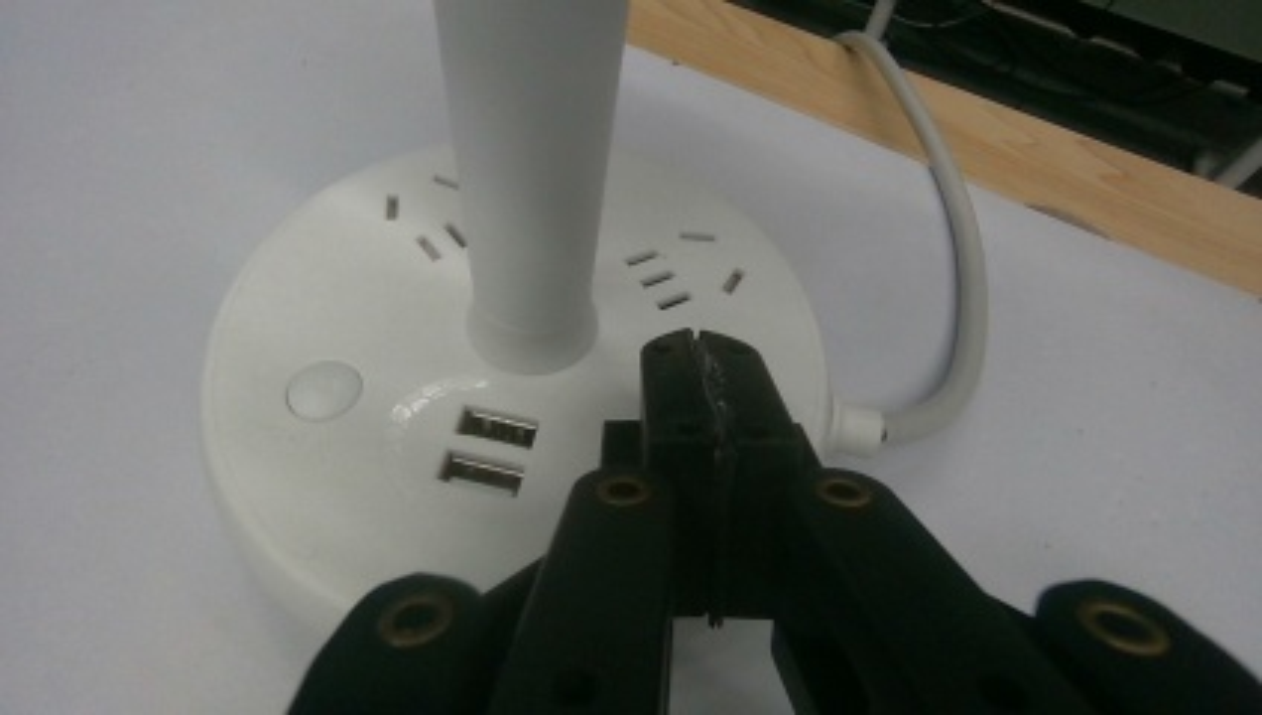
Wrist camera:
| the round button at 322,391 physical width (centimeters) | 1.2 |
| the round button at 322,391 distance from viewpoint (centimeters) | 11.0 |
